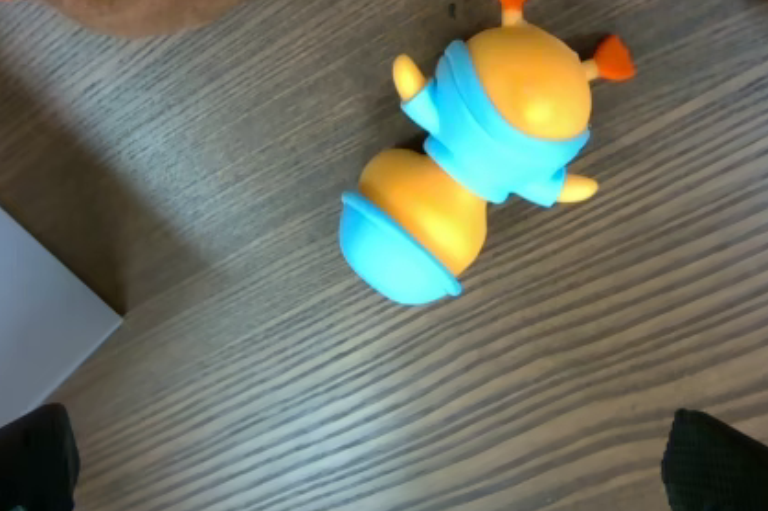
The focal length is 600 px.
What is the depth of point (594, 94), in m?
0.215
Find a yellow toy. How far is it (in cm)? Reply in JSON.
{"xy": [500, 107], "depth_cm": 17.7}
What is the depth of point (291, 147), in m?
0.238
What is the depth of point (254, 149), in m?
0.241
